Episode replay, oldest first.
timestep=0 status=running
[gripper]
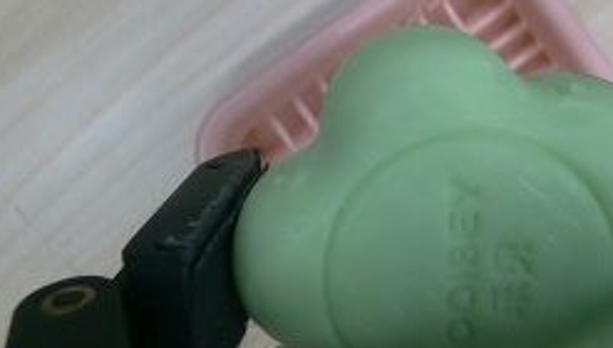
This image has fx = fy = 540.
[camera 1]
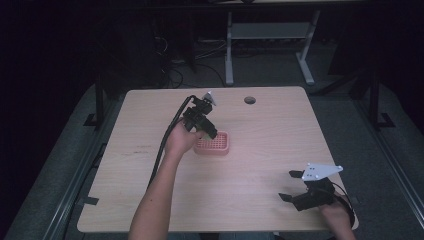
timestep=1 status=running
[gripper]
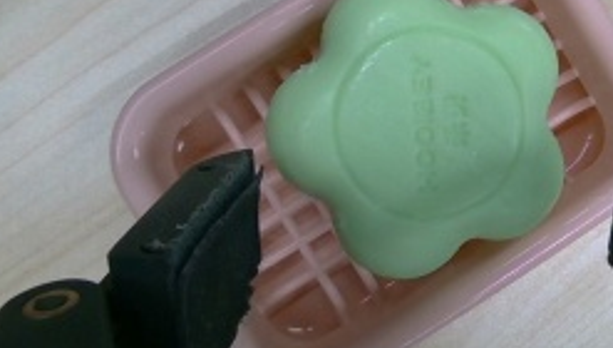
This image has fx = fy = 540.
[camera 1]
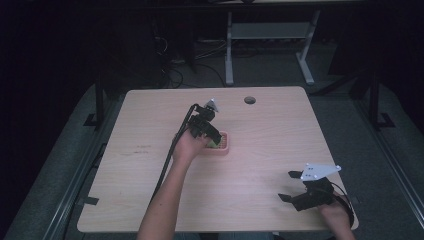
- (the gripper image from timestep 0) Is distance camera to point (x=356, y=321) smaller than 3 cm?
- No.
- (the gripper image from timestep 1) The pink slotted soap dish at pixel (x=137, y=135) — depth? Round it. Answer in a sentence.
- The camera is 13 cm from the pink slotted soap dish at pixel (x=137, y=135).
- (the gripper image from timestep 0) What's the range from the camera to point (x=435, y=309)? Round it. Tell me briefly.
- Looks like 7 cm.
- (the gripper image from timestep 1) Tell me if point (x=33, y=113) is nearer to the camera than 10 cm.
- No.
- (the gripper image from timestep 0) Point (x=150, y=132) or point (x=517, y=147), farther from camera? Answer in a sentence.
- Point (x=150, y=132) is the more distant one.
